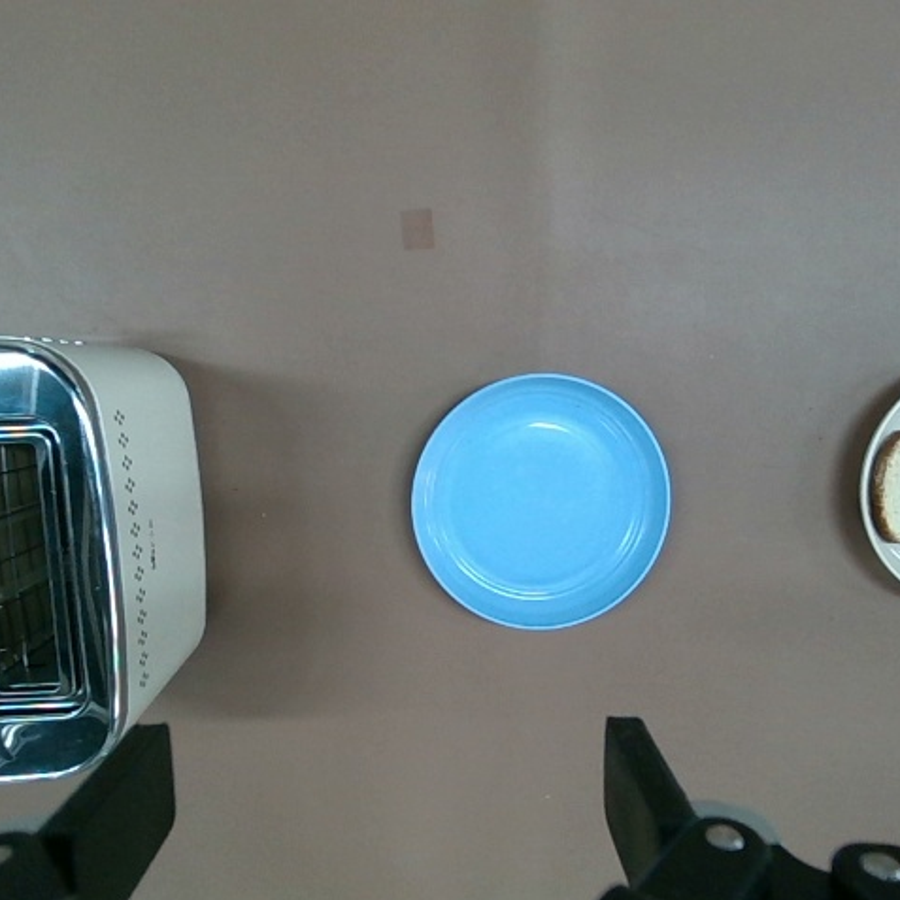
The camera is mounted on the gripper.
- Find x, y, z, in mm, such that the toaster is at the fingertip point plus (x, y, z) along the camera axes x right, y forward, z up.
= -195, 222, 72
